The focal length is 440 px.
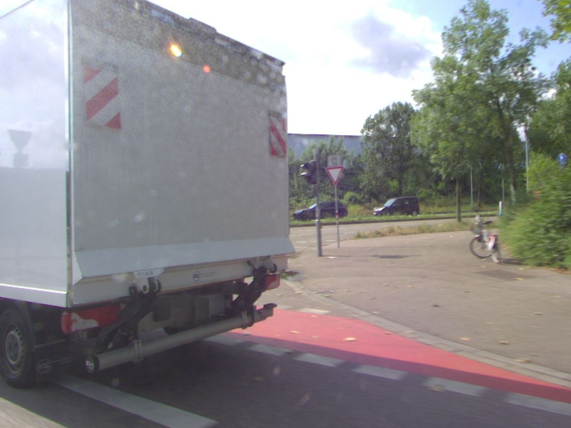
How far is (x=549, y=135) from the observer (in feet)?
73.4

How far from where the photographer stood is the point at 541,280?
757cm

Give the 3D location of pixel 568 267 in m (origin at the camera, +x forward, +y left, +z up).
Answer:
(7.87, -5.40, -0.98)

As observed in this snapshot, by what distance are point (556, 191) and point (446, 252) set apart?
446cm

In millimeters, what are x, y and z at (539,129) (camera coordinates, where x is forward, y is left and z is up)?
(21451, -13124, 4207)

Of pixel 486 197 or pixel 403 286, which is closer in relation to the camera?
pixel 403 286

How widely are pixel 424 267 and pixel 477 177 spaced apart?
161 ft

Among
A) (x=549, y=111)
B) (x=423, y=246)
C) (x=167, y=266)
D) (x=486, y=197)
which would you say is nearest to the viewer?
(x=167, y=266)

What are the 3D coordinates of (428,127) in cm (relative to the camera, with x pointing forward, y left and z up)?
(1434, -480, 277)

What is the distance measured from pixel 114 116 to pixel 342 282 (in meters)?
6.13

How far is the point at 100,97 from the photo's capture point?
3841 mm

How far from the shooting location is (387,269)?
411 inches

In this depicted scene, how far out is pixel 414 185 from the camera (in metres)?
61.3

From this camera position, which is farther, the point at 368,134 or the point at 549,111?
the point at 368,134

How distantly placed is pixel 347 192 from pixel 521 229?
4500 centimetres

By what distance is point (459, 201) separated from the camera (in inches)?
2268

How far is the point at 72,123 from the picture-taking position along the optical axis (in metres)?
3.71

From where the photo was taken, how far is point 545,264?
850cm

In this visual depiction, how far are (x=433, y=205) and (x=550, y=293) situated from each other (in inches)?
2028

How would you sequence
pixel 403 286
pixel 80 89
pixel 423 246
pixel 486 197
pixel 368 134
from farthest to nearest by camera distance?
pixel 486 197 → pixel 368 134 → pixel 423 246 → pixel 403 286 → pixel 80 89

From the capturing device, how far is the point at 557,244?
8.08 meters

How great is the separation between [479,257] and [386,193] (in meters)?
47.0

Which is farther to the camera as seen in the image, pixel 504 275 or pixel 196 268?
pixel 504 275
